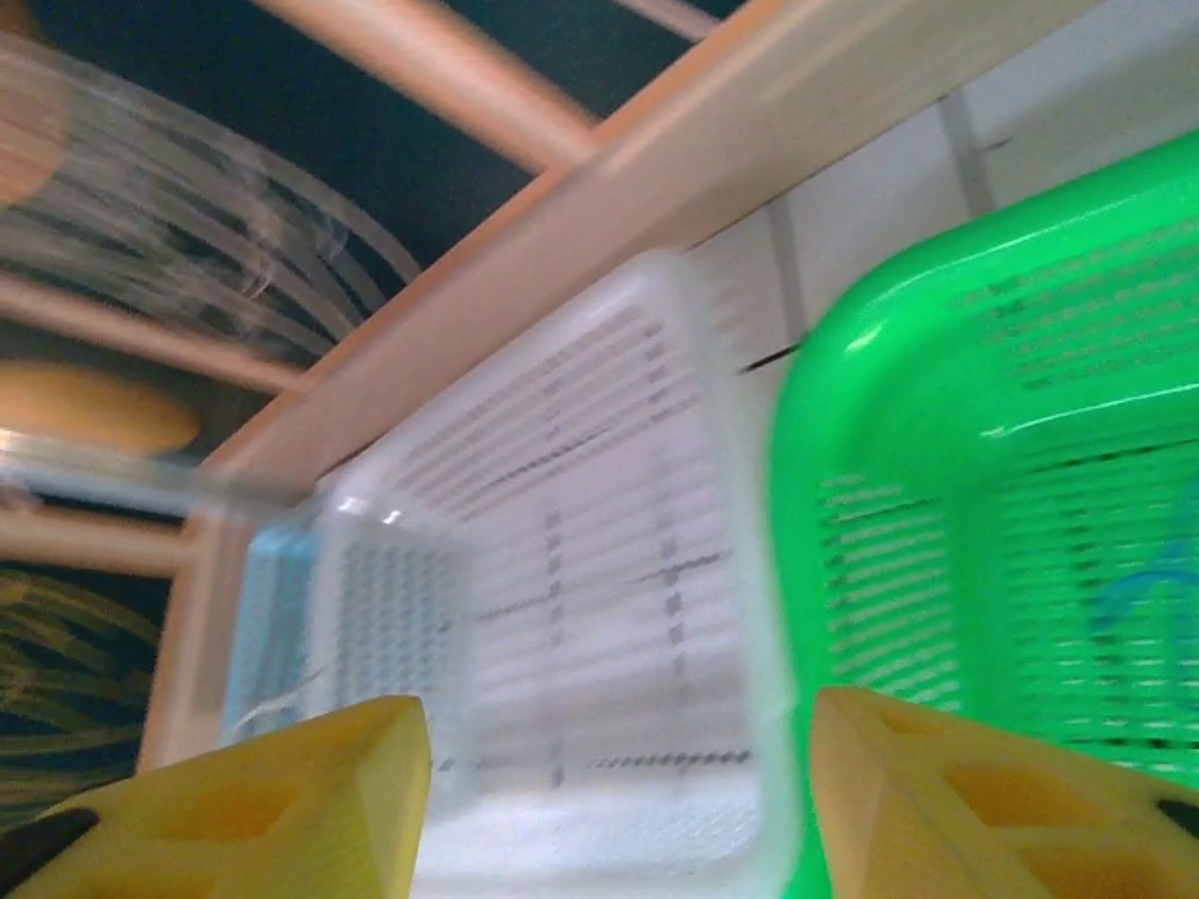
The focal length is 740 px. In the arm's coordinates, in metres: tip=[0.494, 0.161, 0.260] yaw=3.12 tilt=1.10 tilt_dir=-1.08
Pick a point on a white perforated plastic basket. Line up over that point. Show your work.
White perforated plastic basket: pixel (626, 692)
Where the gripper would land: (1114, 757)
Offset right in the image: about -0.229 m
Offset up in the image: about 0.044 m
Image right, in the arm's axes = (cos(yaw), sin(yaw)) = (cos(3.12), sin(3.12)) = (-1.000, 0.022)
Image up, in the arm's axes = (-sin(yaw), cos(yaw)) = (-0.022, -1.000)
Move = offset right * image right + offset up * image up = -0.229 * (-1.000, 0.022) + 0.044 * (-0.022, -1.000) = (0.228, -0.049) m
Target = tip + move = (0.494, 0.161) + (0.228, -0.049) = (0.722, 0.112) m
Distance to move = sqrt(0.228^2 + (-0.049)^2) = 0.233 m
Lined up already (within 0.02 m)? 0.233 >= 0.02, so no
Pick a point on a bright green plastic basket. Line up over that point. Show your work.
Bright green plastic basket: pixel (984, 454)
Where the gripper would land: (1114, 757)
Offset right in the image: about -0.012 m
Offset up in the image: about 0.113 m
Image right, in the arm's axes = (cos(yaw), sin(yaw)) = (cos(3.12), sin(3.12)) = (-1.000, 0.022)
Image up, in the arm's axes = (-sin(yaw), cos(yaw)) = (-0.022, -1.000)
Move = offset right * image right + offset up * image up = -0.012 * (-1.000, 0.022) + 0.113 * (-0.022, -1.000) = (0.010, -0.113) m
Target = tip + move = (0.494, 0.161) + (0.010, -0.113) = (0.504, 0.048) m
Distance to move = sqrt(0.010^2 + (-0.113)^2) = 0.113 m
Lined up already (within 0.02 m)? 0.113 >= 0.02, so no
